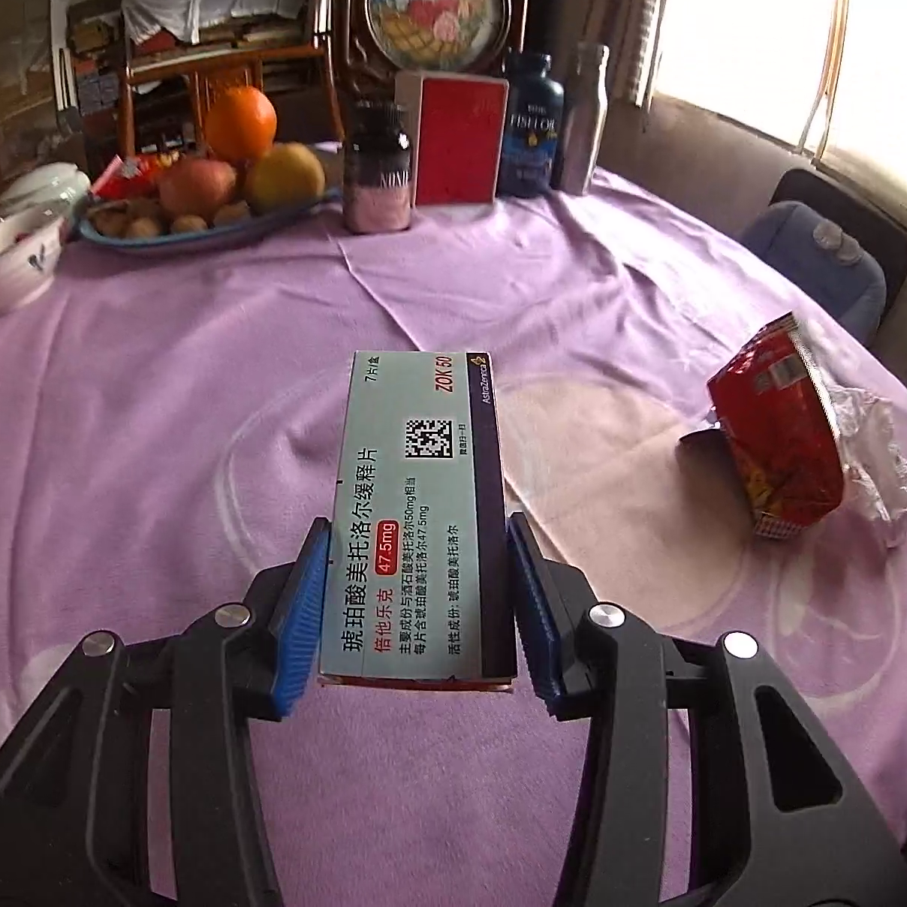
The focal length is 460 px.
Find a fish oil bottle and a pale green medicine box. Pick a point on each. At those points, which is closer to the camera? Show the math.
Fish oil bottle: pixel (533, 127), depth ≈ 43.0 cm
Pale green medicine box: pixel (420, 517), depth ≈ 11.4 cm
Depths: 11.4 < 43.0
Closer: pale green medicine box
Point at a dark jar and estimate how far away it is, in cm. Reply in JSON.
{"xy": [379, 168], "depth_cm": 34.2}
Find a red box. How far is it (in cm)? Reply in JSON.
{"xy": [458, 138], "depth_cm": 40.3}
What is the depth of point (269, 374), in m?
0.241
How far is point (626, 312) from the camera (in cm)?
31.7
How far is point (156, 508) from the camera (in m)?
0.174
